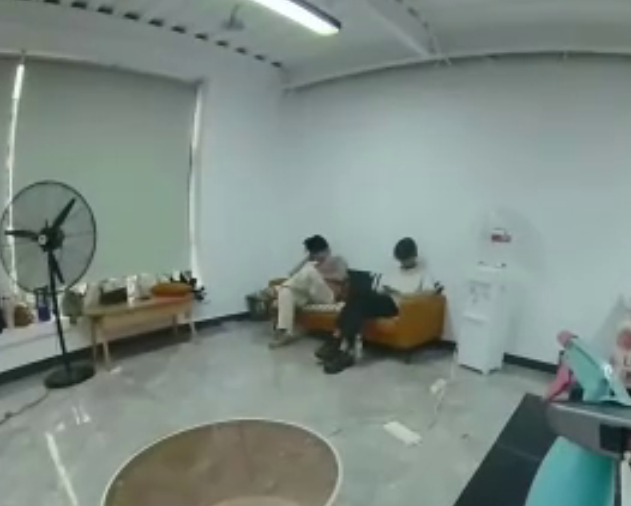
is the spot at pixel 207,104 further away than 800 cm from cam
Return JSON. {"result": false}
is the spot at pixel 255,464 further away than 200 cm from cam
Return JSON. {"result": false}
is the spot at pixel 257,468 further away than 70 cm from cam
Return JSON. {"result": true}
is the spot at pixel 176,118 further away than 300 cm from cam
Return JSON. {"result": true}
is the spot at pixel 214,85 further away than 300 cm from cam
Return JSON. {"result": true}
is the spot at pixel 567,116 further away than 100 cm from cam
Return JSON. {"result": true}
